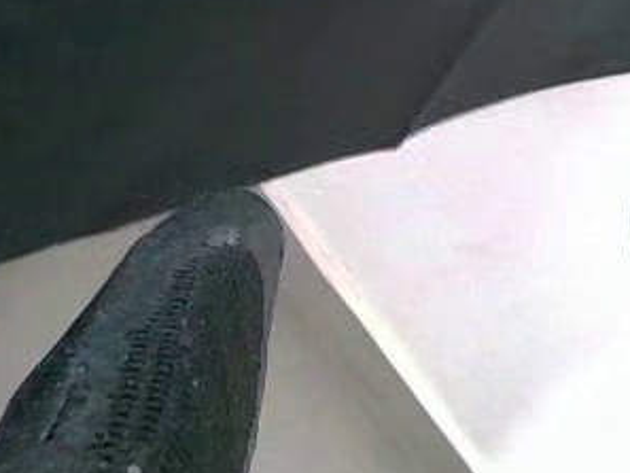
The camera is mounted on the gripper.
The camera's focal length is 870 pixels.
Relative to the camera, the spot at column 81, row 440 sits at a depth of 6.6 cm.
The camera sees the spot at column 380, row 331 at a depth of 96.1 cm.
The estimated depth of the spot at column 98, row 395 from the camera is 6.8 cm.
The depth of the spot at column 234, row 340 is 8.0 cm.
From the spot at column 380, row 331 to the spot at column 81, row 440 it is 90.4 cm.
